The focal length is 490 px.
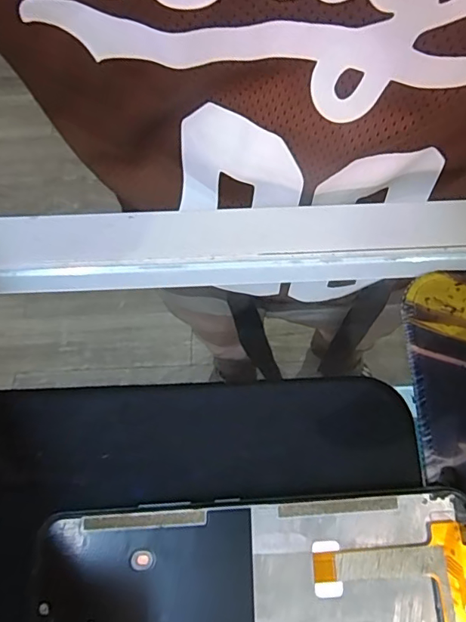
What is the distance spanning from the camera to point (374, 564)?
0.174 m

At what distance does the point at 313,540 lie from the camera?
0.589 ft

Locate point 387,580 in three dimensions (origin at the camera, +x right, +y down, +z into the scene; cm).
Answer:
(5.5, 9.6, 17.2)

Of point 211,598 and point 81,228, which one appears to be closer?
point 211,598

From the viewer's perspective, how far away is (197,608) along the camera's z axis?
0.176m

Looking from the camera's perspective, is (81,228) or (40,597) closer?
(40,597)

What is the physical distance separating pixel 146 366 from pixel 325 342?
0.483m

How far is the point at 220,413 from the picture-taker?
0.206 metres

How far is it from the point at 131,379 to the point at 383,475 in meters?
1.151

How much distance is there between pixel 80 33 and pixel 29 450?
174 millimetres

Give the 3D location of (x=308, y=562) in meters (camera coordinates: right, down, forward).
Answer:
(0.028, 0.091, 0.177)

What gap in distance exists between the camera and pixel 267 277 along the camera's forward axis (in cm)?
23.7

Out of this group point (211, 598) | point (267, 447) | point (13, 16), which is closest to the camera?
point (211, 598)

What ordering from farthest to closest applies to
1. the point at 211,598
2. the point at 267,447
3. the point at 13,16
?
1. the point at 13,16
2. the point at 267,447
3. the point at 211,598

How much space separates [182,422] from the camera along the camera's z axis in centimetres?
20.6

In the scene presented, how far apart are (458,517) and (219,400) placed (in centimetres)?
10.3

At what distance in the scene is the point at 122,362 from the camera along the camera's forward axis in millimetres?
1319

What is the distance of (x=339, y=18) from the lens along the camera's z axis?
17.3 cm

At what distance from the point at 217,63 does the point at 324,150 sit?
0.058 meters

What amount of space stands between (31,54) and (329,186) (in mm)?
159

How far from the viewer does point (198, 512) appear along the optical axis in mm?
187

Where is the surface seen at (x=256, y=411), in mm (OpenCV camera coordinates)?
(10, 42, 206)

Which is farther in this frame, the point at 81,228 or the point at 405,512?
the point at 81,228
